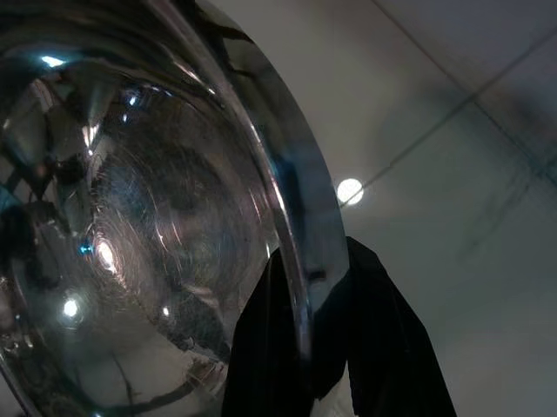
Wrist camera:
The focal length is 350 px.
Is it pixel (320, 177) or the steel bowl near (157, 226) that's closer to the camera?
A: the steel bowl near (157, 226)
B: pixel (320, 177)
B
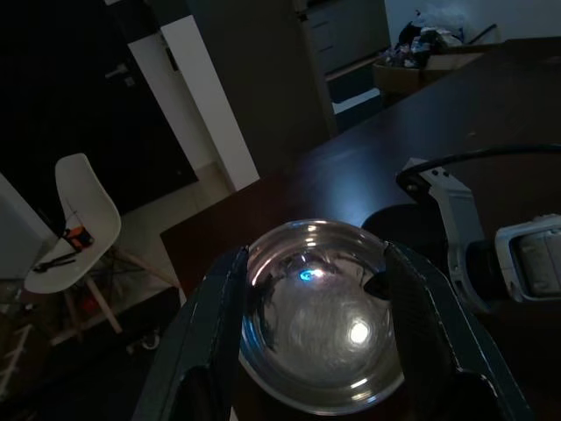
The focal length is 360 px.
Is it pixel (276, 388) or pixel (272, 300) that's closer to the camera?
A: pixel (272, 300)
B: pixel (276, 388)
B
